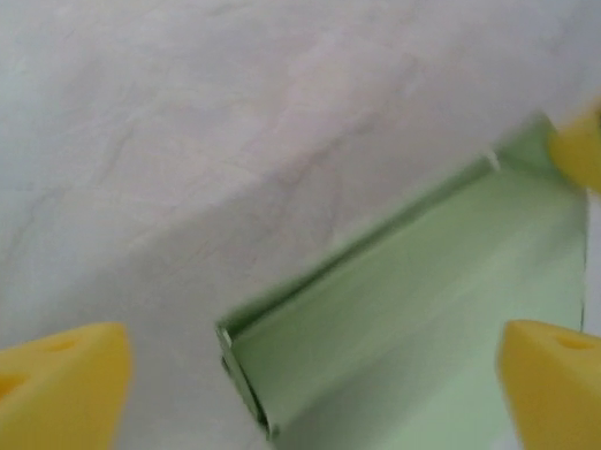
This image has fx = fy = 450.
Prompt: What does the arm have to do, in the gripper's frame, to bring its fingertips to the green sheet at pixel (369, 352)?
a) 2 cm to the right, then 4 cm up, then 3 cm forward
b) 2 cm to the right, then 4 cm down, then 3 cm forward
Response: b)

